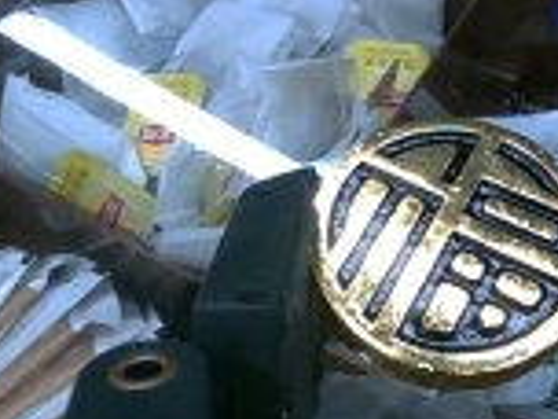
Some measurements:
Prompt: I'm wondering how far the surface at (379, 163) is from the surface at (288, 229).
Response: 16 mm

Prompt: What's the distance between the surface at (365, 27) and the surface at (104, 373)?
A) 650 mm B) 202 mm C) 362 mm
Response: B

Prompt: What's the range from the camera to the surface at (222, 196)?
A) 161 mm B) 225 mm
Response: B

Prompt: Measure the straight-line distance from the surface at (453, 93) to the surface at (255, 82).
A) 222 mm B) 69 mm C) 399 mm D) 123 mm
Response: B

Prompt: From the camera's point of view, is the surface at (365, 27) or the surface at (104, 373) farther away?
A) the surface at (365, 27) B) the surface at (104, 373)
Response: A

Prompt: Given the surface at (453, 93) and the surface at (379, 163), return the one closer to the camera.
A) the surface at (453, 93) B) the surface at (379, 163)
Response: B

